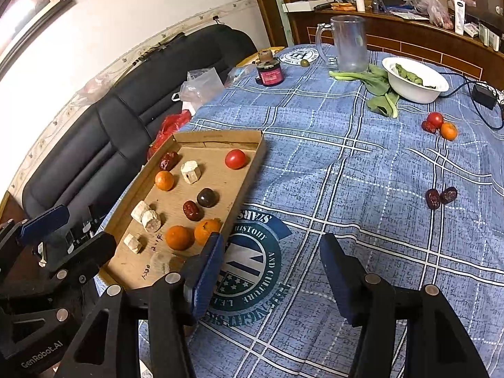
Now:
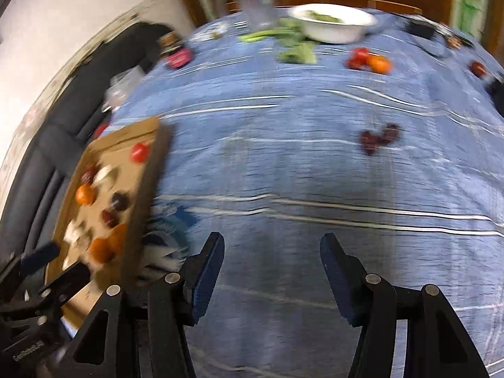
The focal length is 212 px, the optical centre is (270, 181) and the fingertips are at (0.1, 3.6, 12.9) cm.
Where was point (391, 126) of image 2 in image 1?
[450, 189]
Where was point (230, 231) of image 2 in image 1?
[317, 248]
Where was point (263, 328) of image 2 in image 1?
[332, 329]
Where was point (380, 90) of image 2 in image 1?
[445, 155]
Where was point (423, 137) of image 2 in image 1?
[471, 202]
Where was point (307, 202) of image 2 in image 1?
[382, 237]
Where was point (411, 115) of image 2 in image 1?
[465, 181]
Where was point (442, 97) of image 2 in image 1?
[491, 168]
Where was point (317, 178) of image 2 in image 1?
[392, 219]
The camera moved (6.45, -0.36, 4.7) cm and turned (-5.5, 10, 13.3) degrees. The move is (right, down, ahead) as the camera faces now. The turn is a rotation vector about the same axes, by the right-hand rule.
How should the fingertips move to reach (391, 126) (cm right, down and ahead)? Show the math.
Same point in image 1: (450, 189)
Lens distortion: too large to triangulate
Estimated depth ≈ 18.9 cm
Right of the camera ≈ 12.5 cm
Down from the camera ≈ -5.7 cm
From the fingertips = (right, down, depth) − fingertips = (12.5, -5.7, 18.9) − (0.1, 3.6, 12.9) = (12.4, -9.3, 6.0) cm
If I closed now, would that point be between the fingertips? no
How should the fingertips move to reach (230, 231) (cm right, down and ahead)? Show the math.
Same point in image 1: (317, 248)
Lens distortion: too large to triangulate
Estimated depth ≈ 18.9 cm
Right of the camera ≈ -3.7 cm
Down from the camera ≈ 4.6 cm
From the fingertips = (right, down, depth) − fingertips = (-3.7, 4.6, 18.9) − (0.1, 3.6, 12.9) = (-3.8, 1.0, 6.0) cm
If I closed now, would that point be between the fingertips? no
